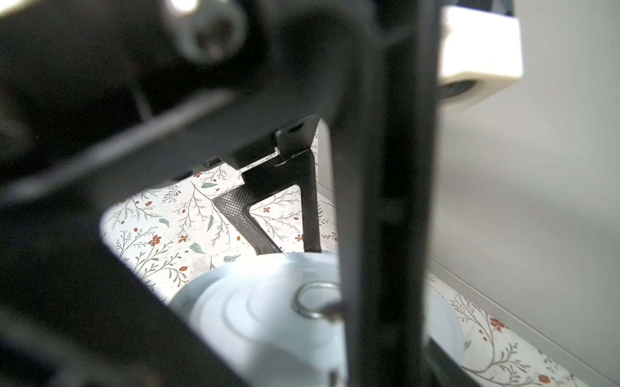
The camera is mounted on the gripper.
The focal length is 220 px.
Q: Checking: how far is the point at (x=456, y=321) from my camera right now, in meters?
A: Around 0.241 meters.
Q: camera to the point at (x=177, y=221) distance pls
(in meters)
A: 0.380 meters from the camera.
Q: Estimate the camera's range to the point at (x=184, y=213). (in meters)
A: About 0.394 meters.
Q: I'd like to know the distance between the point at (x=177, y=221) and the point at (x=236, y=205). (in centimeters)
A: Around 30.5 centimeters, point to point.
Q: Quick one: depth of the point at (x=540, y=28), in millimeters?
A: It's roughly 136 millimeters from the lens.
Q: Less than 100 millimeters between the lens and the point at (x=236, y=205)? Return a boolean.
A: False
